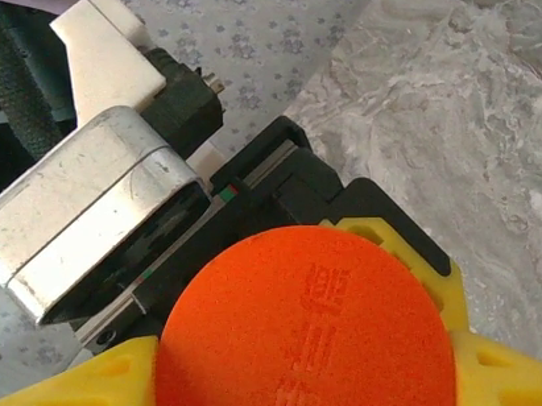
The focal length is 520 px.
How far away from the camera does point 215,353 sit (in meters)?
0.084

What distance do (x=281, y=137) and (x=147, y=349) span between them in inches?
3.87

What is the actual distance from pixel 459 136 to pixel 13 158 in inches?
18.66

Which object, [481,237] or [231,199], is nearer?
[231,199]

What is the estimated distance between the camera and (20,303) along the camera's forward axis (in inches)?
3.91

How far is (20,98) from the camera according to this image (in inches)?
6.34

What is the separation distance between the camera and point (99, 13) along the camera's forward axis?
117 mm

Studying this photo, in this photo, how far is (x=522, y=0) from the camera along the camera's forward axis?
0.566 m

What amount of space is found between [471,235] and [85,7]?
0.452 m

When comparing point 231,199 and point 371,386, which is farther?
point 231,199

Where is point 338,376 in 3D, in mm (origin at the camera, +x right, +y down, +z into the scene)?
(11, 27, 81)

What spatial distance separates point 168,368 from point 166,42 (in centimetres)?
73.5

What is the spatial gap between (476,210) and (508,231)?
0.135 feet

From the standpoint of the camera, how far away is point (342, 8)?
0.835 m

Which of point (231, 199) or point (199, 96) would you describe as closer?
point (199, 96)

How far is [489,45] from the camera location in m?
0.574

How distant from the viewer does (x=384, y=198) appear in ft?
0.509

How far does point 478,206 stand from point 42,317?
1.555ft

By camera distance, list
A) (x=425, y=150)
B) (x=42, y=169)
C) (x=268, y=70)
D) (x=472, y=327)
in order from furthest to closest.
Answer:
1. (x=268, y=70)
2. (x=425, y=150)
3. (x=472, y=327)
4. (x=42, y=169)

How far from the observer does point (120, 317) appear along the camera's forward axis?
16.1 cm

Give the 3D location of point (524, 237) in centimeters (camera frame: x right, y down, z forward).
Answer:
(22.9, 3.2, 45.6)

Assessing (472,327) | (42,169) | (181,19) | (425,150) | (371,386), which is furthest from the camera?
(181,19)

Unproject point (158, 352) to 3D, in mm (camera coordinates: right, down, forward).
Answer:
(-18, 24, 85)
